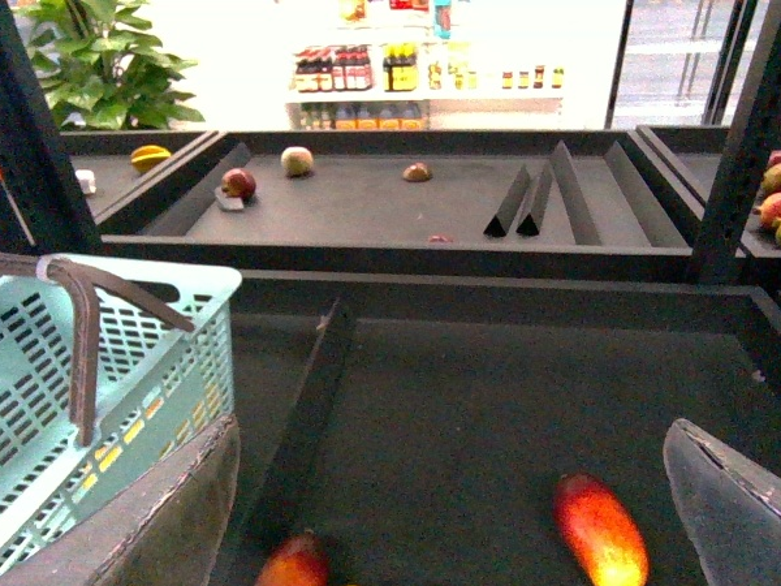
[request] The basket at [164, 376] — left of the gripper or not? Yes or no?
[reply] yes
[request] The brown handle at [80, 280] — left of the gripper or not? Yes or no?
[reply] yes
[request] Where along the depth axis is the basket at [164, 376], counting from the camera? Report lengths in inches. Just the number.
[reply] 18.8
